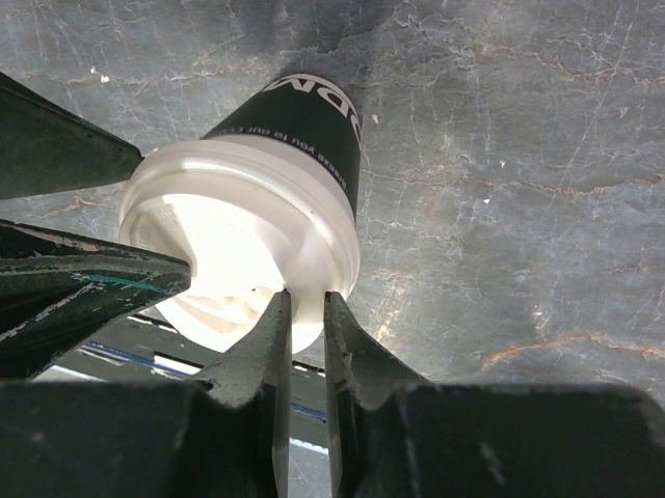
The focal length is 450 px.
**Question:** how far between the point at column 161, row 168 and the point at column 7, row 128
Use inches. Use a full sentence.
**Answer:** The Euclidean distance from the point at column 161, row 168 to the point at column 7, row 128 measures 2 inches.

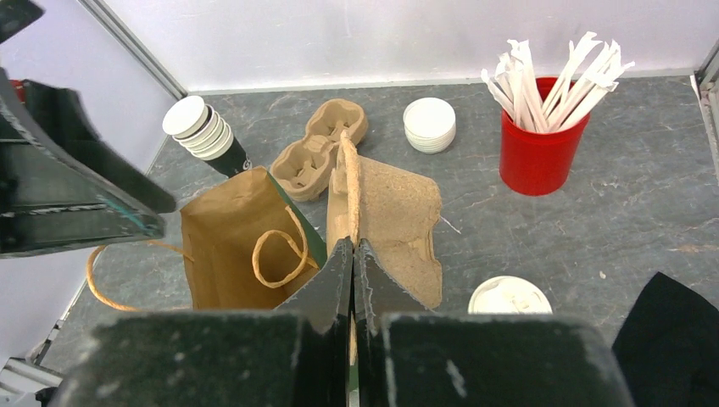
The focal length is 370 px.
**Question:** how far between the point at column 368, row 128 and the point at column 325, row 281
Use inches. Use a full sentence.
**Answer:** The Euclidean distance from the point at column 368, row 128 to the point at column 325, row 281 measures 27 inches.

